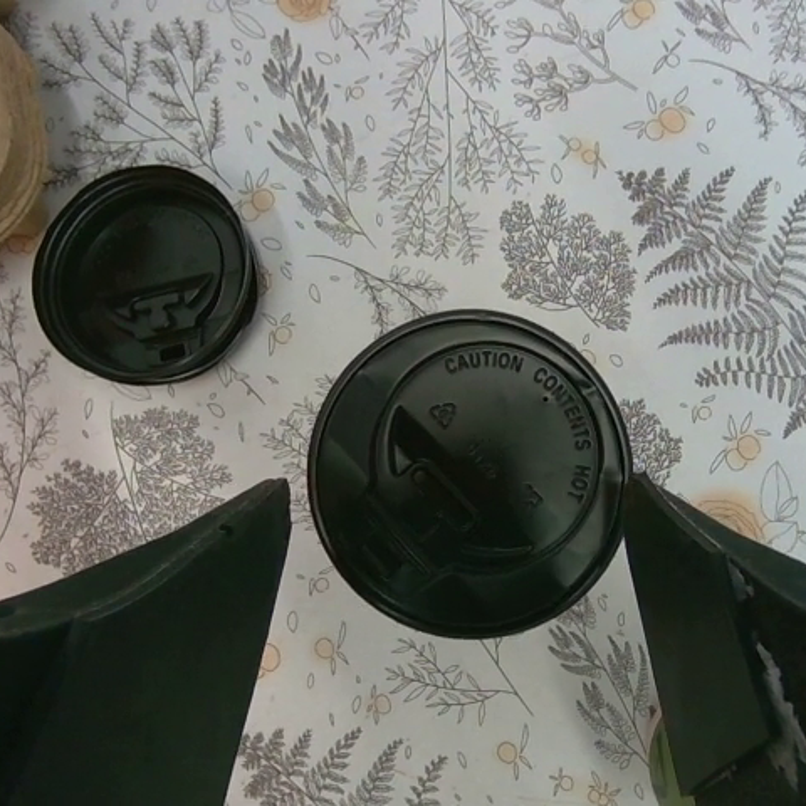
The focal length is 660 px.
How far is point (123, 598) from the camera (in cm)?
8.1
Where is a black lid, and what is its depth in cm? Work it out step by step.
Location: (471, 449)
Endpoints: (469, 311), (469, 637)
Apparent size = 637 - 311 = 326 px
Physical size ≈ 8.7 cm
Distance from the camera = focal length · physical size / apparent size = 660 · 8.7 / 326 = 17.6 cm
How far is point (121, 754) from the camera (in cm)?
7.8
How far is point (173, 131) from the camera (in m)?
0.305
